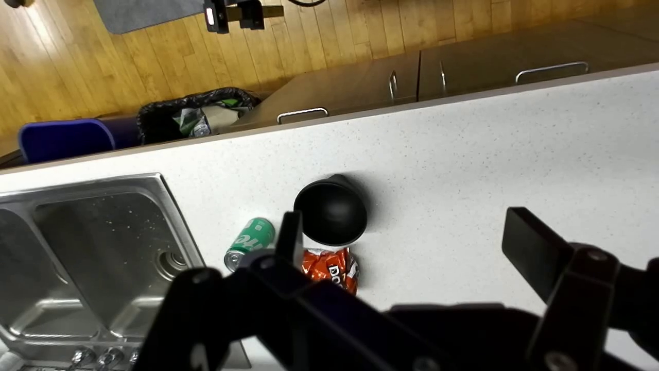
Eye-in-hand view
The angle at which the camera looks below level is 59 degrees.
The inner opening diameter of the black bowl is 4.3 inches.
